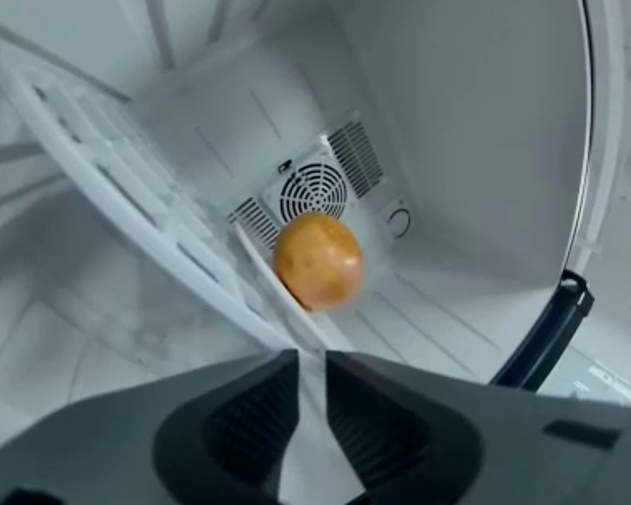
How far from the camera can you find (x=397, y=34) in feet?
0.55

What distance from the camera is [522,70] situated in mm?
117

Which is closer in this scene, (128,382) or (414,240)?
(128,382)

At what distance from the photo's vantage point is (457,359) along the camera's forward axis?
0.814ft

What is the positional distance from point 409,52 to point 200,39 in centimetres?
17.6

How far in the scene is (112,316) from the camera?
0.22 m

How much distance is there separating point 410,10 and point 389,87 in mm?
89

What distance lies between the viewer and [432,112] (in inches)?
8.35

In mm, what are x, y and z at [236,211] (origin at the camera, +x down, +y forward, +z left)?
(-40, 244, 80)

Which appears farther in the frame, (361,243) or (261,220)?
(361,243)

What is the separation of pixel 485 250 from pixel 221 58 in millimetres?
365

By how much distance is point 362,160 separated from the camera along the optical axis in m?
0.28

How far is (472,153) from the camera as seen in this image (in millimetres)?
210

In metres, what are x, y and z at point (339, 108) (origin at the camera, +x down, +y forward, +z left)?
(-0.153, 0.241, -0.026)

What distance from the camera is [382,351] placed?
30.0cm

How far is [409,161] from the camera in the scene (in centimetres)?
29.7

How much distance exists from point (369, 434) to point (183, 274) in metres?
0.09

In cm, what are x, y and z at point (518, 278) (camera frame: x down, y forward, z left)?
(3.6, 25.7, -24.8)

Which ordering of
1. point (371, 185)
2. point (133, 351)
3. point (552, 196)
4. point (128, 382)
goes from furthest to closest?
point (371, 185), point (133, 351), point (128, 382), point (552, 196)

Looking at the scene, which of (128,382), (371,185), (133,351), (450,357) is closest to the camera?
(128,382)

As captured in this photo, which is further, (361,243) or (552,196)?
(361,243)

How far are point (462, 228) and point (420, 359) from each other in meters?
0.18

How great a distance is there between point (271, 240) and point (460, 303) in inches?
9.51
